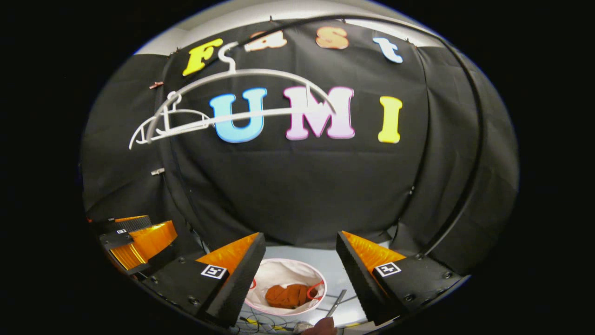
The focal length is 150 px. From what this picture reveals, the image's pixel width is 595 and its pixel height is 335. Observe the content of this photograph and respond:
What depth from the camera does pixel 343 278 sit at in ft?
2.152

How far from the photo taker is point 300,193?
2.653 ft

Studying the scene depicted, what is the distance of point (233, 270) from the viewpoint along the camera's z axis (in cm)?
7.2

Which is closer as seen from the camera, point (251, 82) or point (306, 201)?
point (251, 82)

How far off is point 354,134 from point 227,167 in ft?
2.334

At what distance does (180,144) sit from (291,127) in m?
0.719

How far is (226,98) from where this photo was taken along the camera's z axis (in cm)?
62.6

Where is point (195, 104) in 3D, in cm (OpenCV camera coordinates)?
(-59.9, -43.4, 62.2)

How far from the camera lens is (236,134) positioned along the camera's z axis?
2.288 ft

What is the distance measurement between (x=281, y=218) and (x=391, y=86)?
111.3 cm

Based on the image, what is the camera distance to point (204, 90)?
597 millimetres

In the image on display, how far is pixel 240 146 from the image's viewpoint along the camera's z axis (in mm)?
721

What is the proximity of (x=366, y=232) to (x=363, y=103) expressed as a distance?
3.292 ft

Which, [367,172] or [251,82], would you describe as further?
[367,172]

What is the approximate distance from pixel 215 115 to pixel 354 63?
828 millimetres

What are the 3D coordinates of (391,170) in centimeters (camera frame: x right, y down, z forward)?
(55.6, -0.7, 77.9)

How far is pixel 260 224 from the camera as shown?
901 millimetres

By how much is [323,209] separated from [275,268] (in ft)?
1.545

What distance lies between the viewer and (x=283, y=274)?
1.695ft

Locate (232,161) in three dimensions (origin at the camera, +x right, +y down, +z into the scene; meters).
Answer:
(-0.361, -0.058, 0.750)

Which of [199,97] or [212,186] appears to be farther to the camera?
[212,186]
